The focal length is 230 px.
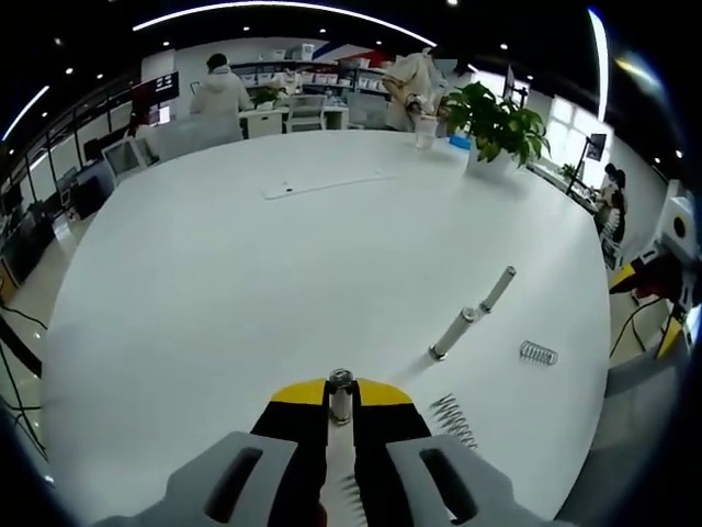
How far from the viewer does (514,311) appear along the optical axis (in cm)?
22.1

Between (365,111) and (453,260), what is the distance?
8.173ft

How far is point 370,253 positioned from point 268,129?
278.1cm

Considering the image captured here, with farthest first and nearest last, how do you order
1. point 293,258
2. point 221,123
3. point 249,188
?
point 221,123 → point 249,188 → point 293,258

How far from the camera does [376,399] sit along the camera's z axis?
8.8cm

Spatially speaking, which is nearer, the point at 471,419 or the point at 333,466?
the point at 333,466

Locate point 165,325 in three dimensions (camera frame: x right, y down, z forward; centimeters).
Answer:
(-17.8, 5.1, 17.4)

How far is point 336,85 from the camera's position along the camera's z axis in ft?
12.24

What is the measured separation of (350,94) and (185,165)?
2.07m

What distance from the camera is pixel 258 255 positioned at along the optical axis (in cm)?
25.8

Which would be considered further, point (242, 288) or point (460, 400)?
point (242, 288)

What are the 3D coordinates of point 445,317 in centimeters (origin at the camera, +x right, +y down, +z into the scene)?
(9.9, 4.3, 21.2)

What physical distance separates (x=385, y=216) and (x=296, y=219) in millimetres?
133

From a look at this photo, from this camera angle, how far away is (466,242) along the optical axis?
12.48 inches

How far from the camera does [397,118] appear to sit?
1.24 meters

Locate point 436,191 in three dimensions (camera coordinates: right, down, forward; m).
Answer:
(0.195, -0.178, 0.452)

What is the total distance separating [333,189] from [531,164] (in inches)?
132.60

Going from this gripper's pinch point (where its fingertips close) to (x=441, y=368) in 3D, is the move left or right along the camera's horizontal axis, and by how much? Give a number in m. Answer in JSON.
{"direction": "right", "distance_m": 0.077}

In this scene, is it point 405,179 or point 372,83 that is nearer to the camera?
point 405,179

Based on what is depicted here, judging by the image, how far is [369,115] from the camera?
2.08 metres

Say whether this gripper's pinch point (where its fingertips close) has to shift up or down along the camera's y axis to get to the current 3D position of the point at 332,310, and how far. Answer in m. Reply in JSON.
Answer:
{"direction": "up", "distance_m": 0.026}

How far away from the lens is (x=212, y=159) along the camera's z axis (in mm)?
566

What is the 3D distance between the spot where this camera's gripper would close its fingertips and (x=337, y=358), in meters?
0.06

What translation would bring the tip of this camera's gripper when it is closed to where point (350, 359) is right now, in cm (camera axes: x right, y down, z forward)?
(0.0, 0.9, 6.0)

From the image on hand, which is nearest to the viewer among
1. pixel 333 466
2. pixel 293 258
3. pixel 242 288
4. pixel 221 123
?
pixel 333 466

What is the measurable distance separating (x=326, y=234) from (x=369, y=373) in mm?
186

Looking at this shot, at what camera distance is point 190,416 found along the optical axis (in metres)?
0.12
